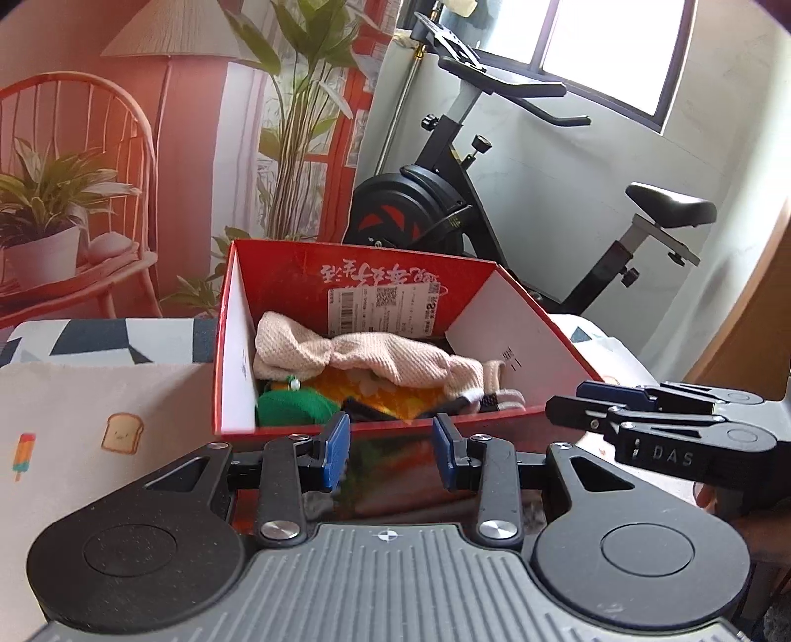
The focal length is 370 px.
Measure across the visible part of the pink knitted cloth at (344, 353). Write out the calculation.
True size ≈ 22.2 cm
Opposite edges: (255, 344), (482, 367)
Apparent size = √((482 − 255)² + (367 − 344)²) = 228 px
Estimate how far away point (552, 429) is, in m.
0.260
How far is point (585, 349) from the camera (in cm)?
58.9
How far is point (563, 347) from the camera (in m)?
0.333
